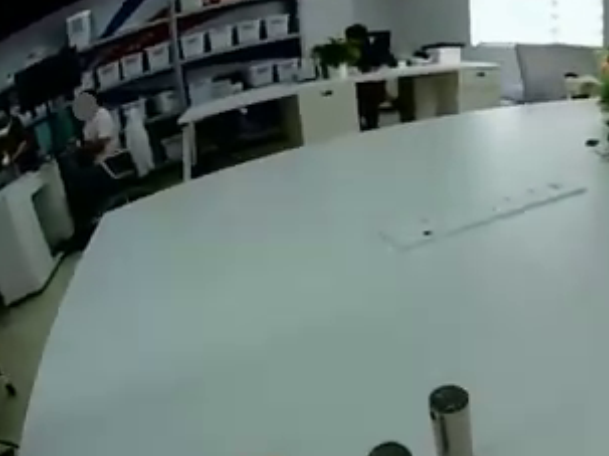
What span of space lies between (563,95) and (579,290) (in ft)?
4.994

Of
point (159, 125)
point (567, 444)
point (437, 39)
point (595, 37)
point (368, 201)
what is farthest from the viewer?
point (159, 125)

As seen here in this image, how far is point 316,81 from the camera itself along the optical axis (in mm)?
3128

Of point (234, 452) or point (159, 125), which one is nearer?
point (234, 452)

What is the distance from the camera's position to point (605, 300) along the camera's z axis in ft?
0.933

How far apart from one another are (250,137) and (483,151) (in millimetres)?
3828

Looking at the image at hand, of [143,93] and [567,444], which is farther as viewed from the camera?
[143,93]

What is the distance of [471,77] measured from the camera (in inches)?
117.70

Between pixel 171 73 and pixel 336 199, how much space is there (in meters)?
4.875

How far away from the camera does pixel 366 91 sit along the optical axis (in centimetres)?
378.5

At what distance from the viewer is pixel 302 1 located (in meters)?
4.890

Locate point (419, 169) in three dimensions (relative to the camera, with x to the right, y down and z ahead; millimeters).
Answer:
(184, -97, 678)

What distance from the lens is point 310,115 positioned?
2.870 meters

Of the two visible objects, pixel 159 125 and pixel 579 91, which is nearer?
pixel 579 91

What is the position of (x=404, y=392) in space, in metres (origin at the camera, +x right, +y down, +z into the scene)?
(0.063, 0.109, 0.262)

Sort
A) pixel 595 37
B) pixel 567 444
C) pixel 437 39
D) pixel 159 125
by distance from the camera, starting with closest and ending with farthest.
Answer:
pixel 567 444, pixel 595 37, pixel 437 39, pixel 159 125

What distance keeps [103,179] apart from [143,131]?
2.019 feet

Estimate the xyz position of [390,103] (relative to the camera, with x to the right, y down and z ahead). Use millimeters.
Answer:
(777, -1221, 3990)

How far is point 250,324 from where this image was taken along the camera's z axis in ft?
1.251

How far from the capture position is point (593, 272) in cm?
32.3

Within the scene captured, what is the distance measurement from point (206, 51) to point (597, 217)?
5.083 meters

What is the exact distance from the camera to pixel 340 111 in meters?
2.871

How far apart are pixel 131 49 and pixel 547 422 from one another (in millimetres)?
5679
